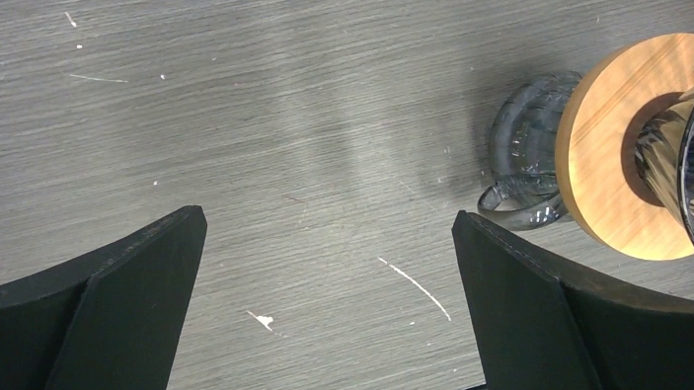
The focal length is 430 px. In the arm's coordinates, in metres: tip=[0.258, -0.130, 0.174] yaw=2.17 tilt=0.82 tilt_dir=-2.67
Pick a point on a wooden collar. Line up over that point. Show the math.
Wooden collar: pixel (606, 146)
Going straight down, the gripper lands at: (300, 180)
Offset right in the image ≈ 0.151 m
Offset up in the image ≈ 0.025 m
Image right, in the arm's axes = (cos(yaw), sin(yaw)) = (cos(2.17), sin(2.17)) = (-0.564, 0.826)
Image up, in the arm's axes = (-sin(yaw), cos(yaw)) = (-0.826, -0.564)
Move = offset right × image right + offset up × image up = 0.151 × (-0.564, 0.826) + 0.025 × (-0.826, -0.564) = (-0.106, 0.111) m
New position = tip + move = (0.258, -0.130) + (-0.106, 0.111) = (0.152, -0.019) m
Distance to move = √((-0.106)² + 0.111²) = 0.153 m
Lined up to begin with (within 0.02 m)? 0.153 ≥ 0.02, so no
